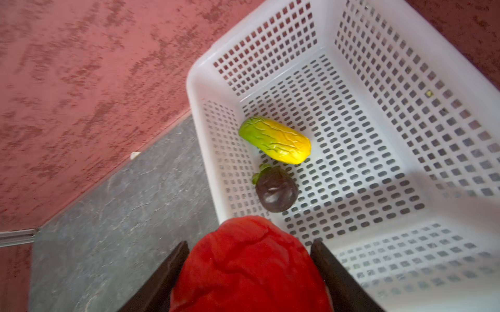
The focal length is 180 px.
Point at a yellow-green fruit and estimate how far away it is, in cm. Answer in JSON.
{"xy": [276, 140], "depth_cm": 25.6}
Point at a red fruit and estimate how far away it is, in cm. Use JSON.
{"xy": [249, 267], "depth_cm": 6.8}
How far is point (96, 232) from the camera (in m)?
0.476
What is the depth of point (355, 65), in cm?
25.9
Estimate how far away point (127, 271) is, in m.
0.401
